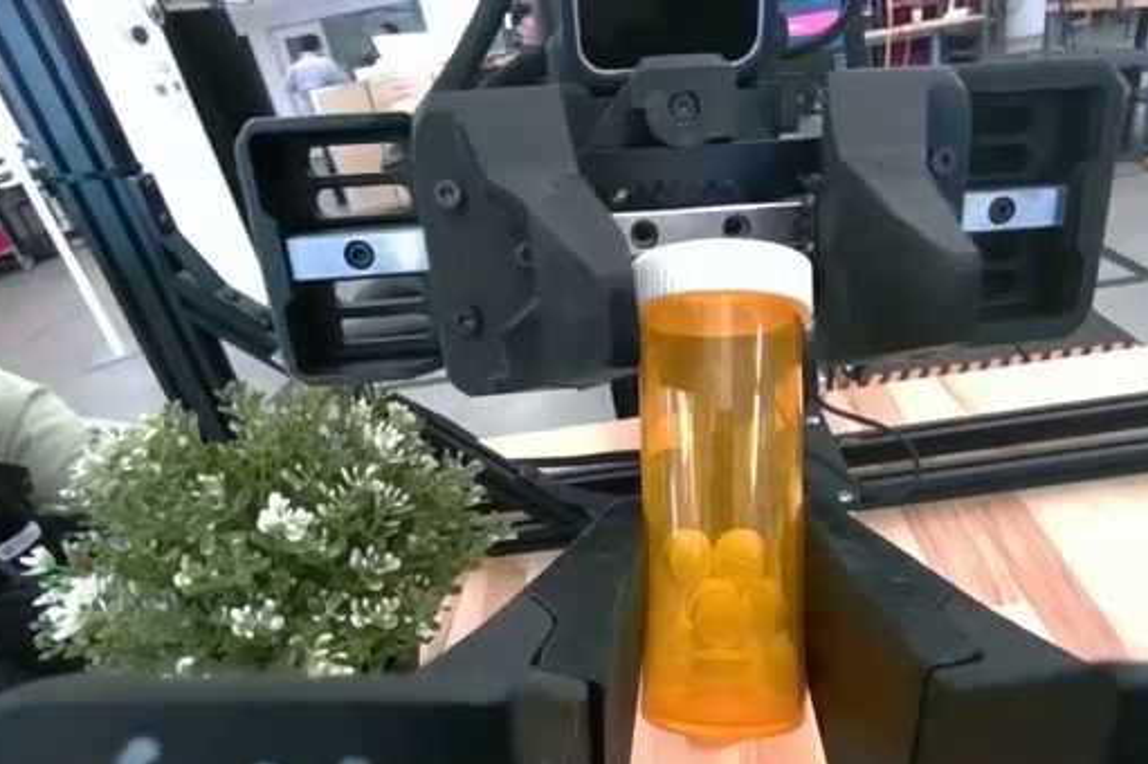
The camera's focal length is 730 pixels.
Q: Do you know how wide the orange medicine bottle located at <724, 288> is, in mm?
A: ~21mm.
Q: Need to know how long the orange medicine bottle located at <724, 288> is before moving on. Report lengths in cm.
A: ~6.4cm.
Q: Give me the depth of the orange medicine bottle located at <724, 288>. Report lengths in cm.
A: ~9.2cm.
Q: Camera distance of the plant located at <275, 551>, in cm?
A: ~28.8cm.
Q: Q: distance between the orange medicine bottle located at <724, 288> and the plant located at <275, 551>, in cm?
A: ~26.1cm.
